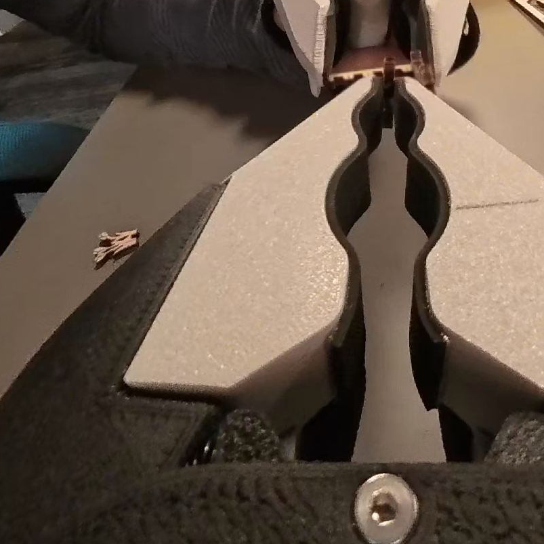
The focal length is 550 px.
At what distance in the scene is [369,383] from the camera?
0.633 ft

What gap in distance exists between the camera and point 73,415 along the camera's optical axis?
7.4 cm

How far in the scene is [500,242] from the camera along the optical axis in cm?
8.0

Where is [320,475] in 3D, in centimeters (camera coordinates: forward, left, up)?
(5.9, -0.6, -1.9)

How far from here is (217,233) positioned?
0.092m

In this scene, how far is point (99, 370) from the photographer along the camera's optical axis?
0.077 meters

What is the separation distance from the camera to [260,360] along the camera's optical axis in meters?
0.074

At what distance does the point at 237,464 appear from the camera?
65mm

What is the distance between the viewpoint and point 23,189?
535 millimetres

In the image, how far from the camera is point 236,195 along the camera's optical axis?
0.320 ft
